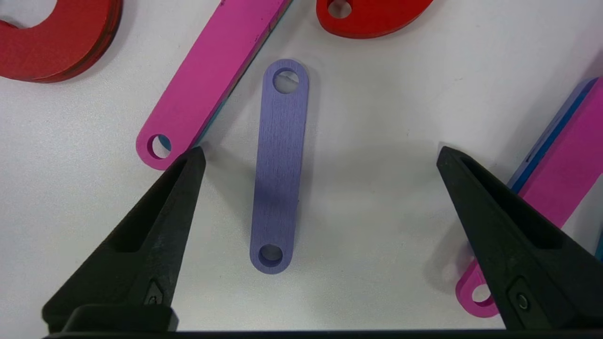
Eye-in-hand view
Tell me the distance from the viewpoint to the pink strip seen at x=207, y=80.
A: 8 cm
B: 12 cm
-> B: 12 cm
what is distance of the purple strip seen at x=279, y=165 to the camera
A: 12 cm
B: 8 cm
-> A: 12 cm
Give me the range from the camera to the surface at x=188, y=125.
A: 12 cm
B: 25 cm
-> A: 12 cm
Work out how far the surface at x=519, y=220 is from the camera's viewpoint.
A: 8 cm
B: 39 cm
C: 4 cm
D: 18 cm
-> A: 8 cm
What's the range from the camera to the surface at x=583, y=114?
A: 8 cm
B: 4 cm
C: 6 cm
D: 11 cm
-> D: 11 cm
